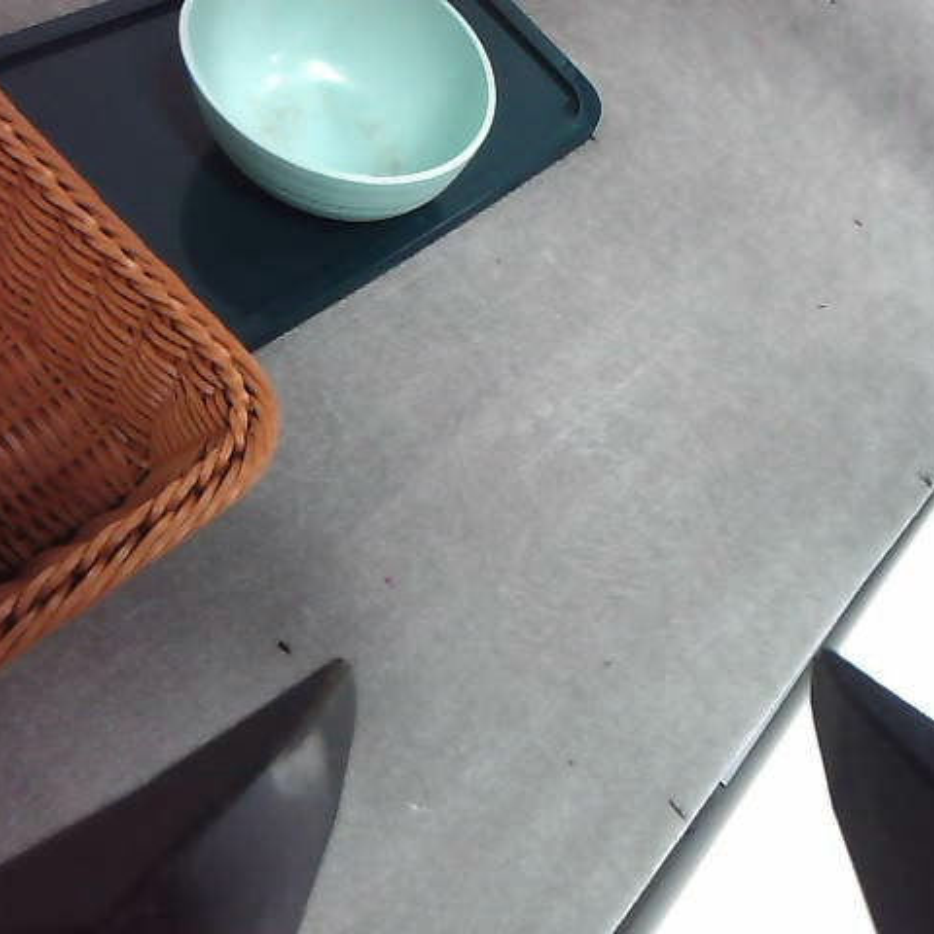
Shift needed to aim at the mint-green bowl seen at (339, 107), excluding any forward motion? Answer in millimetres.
Left by 114 mm; up by 83 mm.

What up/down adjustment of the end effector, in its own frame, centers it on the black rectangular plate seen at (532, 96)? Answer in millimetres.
Up by 91 mm.

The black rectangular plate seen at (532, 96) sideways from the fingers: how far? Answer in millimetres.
Left by 29 mm.

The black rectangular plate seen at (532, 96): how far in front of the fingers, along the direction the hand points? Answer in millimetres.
390 mm.

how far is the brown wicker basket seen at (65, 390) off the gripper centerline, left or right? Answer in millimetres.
Left by 182 mm.

